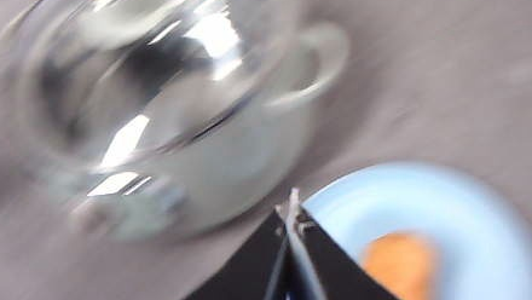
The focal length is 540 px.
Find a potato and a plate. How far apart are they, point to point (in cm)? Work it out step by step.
Potato: pixel (402, 269), depth: about 36.7 cm
Plate: pixel (497, 251), depth: about 41.3 cm
Offset across the image: about 8.1 cm
Depth offset = 41.3 - 36.7 = 4.6 cm
Straight-line distance = sqrt(offset across the image^2 + depth offset^2) = sqrt(8.1^2 + 4.6^2) = 9.3 cm
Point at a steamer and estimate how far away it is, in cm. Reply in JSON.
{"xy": [167, 81], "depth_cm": 55.7}
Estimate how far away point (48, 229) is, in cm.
50.2
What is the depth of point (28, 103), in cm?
43.8
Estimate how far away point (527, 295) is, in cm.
38.6
